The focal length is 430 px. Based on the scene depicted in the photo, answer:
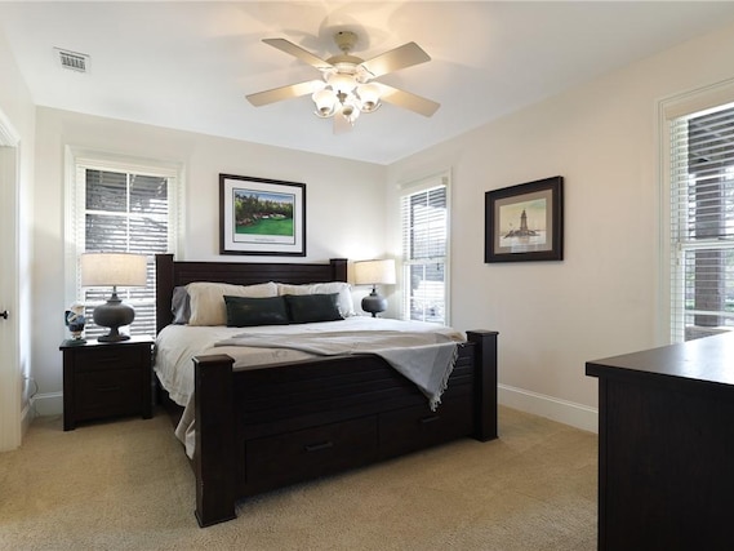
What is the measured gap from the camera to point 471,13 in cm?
234

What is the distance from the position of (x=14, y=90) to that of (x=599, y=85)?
4.03 metres

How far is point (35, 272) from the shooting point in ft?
11.2

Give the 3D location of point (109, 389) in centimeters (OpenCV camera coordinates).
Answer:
(-199, 88, 327)

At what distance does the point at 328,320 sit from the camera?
152 inches

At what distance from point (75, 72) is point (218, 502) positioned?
2.99 m

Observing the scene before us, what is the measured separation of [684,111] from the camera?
2.67m

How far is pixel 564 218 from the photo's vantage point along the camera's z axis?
11.0ft

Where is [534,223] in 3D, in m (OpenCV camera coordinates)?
(1.39, -0.43, 3.55)

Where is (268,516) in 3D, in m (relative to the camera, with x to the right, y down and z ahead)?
(-0.46, 1.14, 2.00)

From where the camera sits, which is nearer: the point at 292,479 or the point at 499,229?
the point at 292,479

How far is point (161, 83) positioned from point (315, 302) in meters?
2.11

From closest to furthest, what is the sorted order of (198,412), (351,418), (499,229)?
(198,412), (351,418), (499,229)

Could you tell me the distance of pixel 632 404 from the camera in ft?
3.32

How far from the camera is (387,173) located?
534 centimetres

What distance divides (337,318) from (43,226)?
8.36 ft

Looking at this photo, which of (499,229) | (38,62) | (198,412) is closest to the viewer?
(198,412)

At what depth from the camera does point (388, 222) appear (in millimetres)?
5297

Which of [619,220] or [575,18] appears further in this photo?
[619,220]

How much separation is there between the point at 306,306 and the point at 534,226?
2.07 metres

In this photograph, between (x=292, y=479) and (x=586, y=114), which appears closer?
(x=292, y=479)

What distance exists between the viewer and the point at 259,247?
4453 millimetres

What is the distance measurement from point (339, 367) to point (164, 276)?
7.71ft
